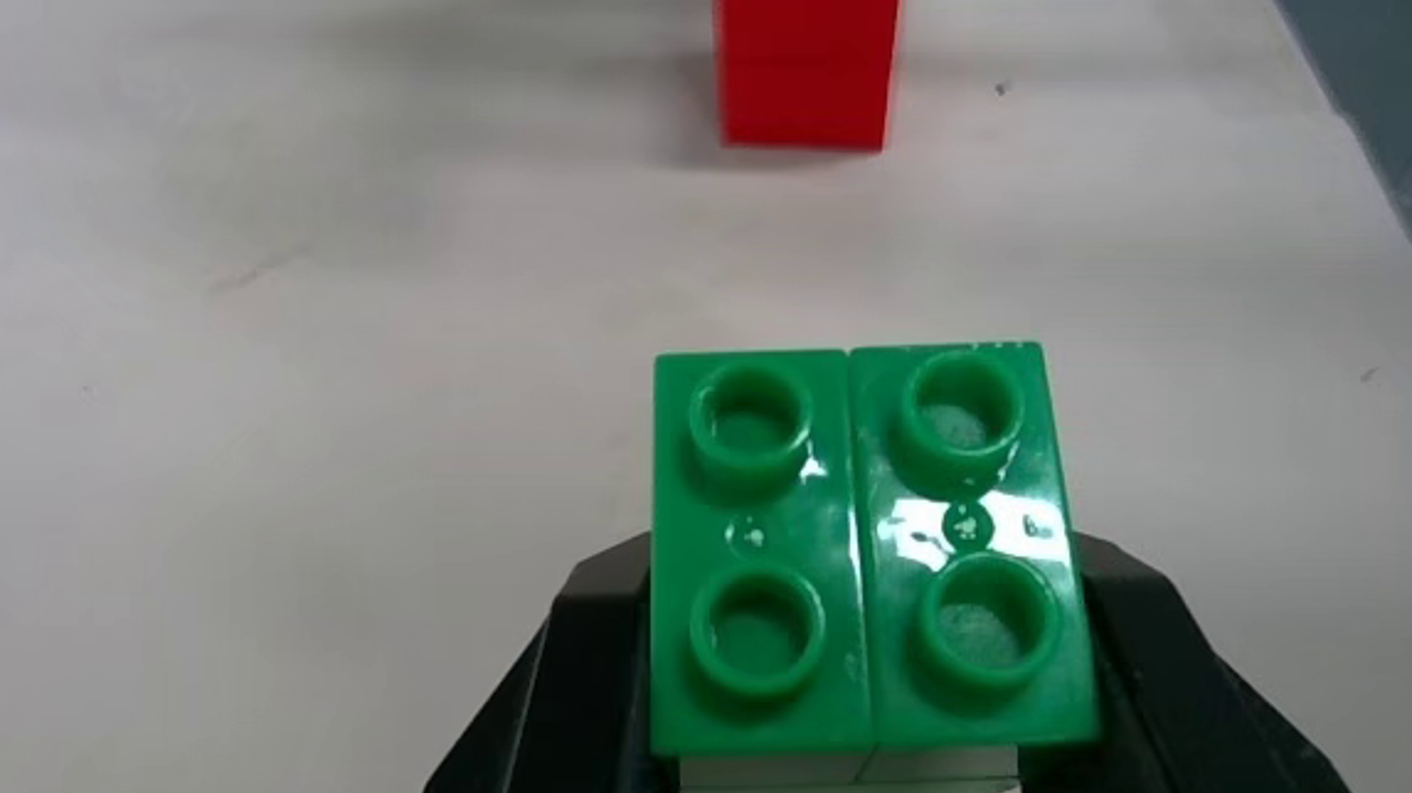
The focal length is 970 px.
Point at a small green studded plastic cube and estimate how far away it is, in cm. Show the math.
Position in the image: (757, 614)
Edge pixels: (655, 572), (857, 567)
Size in pixels = √((857 - 655)² + (572 - 567)²) = 202 px
True size ≈ 1.6 cm
Depth = focal length · true size / size in pixels = 970 · 1.6 / 202 = 7.7 cm
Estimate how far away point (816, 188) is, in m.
0.171
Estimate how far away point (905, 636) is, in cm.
7.2
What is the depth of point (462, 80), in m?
0.186
